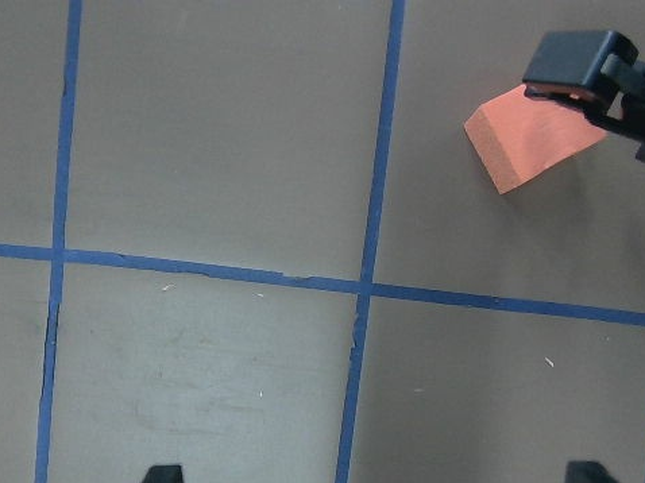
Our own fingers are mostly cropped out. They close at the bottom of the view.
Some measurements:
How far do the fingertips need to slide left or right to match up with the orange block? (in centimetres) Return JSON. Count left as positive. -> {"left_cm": -10.8}
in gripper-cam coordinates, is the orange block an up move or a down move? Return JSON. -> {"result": "up"}
